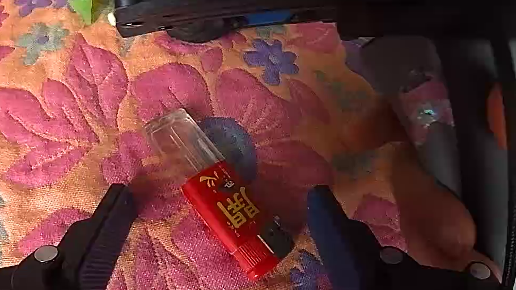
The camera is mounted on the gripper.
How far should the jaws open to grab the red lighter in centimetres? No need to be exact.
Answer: Just about 2 cm.
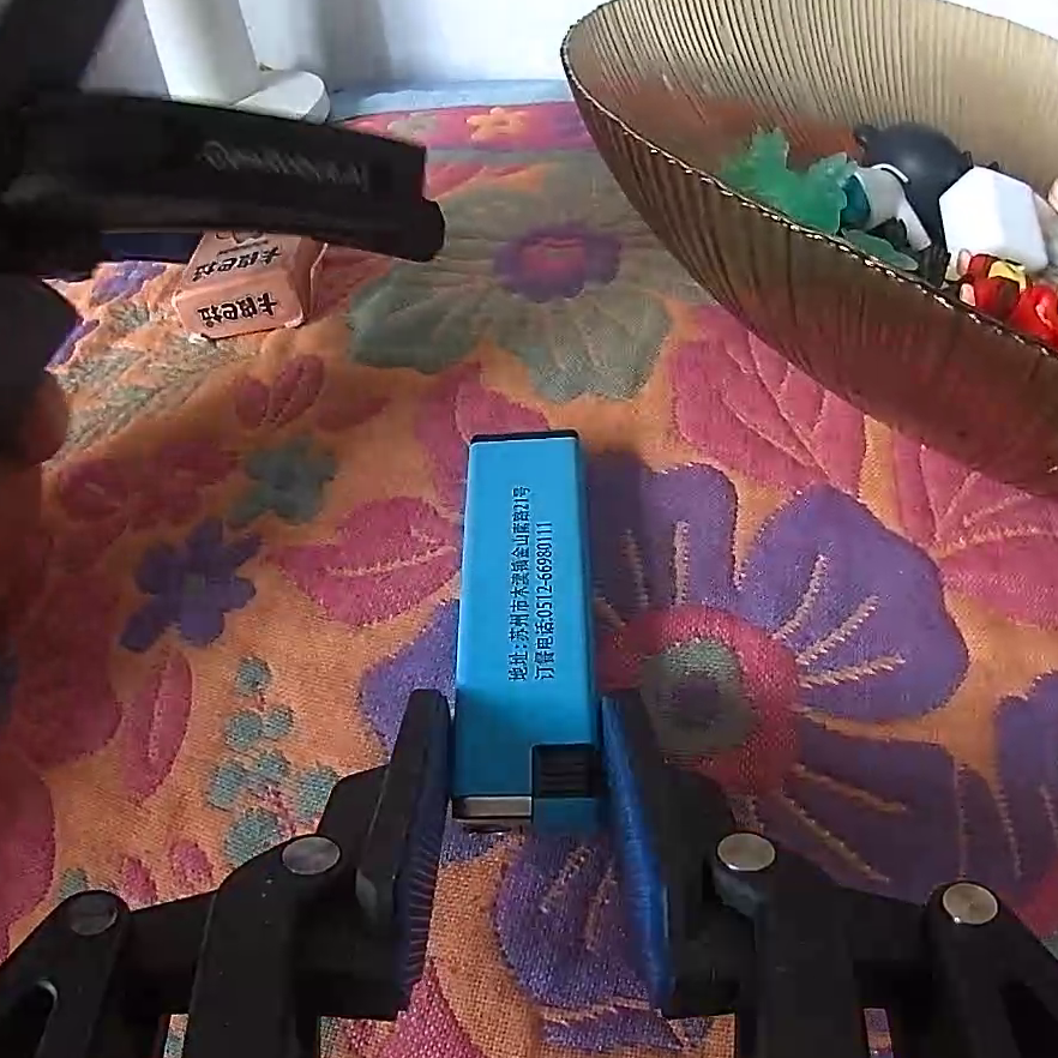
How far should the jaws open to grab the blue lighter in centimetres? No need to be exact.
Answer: Just about 2 cm.
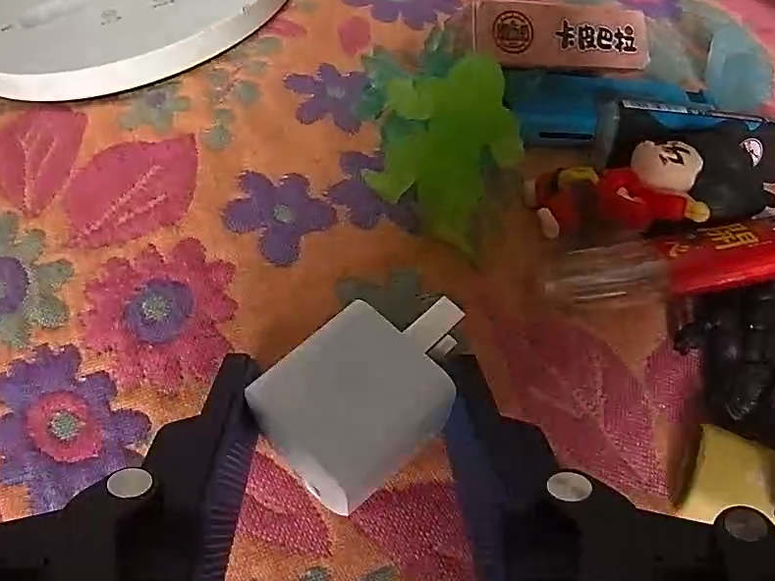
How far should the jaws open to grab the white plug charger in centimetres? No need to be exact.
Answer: Just about 3 cm.
